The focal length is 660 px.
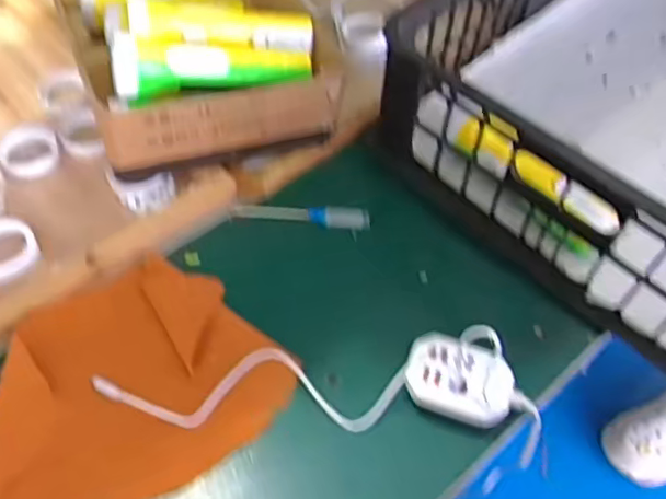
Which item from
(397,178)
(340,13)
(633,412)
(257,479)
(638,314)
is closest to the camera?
(257,479)

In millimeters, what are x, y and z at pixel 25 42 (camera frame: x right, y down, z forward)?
(-343, -232, 733)

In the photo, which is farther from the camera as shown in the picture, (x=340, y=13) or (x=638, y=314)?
(x=340, y=13)

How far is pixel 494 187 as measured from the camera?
55.9cm

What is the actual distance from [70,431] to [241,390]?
0.121m

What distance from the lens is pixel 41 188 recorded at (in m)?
0.607

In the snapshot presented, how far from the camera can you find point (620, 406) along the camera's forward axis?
1.296m

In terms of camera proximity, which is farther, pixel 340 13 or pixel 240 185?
pixel 340 13

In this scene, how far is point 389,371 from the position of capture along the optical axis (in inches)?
19.50

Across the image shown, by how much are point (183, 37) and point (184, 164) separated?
113mm

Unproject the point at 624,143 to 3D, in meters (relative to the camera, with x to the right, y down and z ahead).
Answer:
(0.318, -0.115, 0.722)

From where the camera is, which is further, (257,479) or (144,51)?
(144,51)

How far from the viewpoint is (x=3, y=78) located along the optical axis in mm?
699

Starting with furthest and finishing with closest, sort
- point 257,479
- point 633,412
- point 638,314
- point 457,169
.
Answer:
point 633,412 > point 457,169 > point 638,314 > point 257,479

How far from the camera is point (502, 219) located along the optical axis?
580 mm

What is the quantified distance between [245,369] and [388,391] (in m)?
0.107

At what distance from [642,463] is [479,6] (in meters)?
1.044

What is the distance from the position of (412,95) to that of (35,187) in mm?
354

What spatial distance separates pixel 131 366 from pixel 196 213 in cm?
16.0

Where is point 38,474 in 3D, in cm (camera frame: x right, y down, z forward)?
(-19.8, 15.1, 44.1)

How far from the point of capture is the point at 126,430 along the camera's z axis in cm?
46.6

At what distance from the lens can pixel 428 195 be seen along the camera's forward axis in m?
0.623

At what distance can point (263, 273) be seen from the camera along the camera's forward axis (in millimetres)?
583
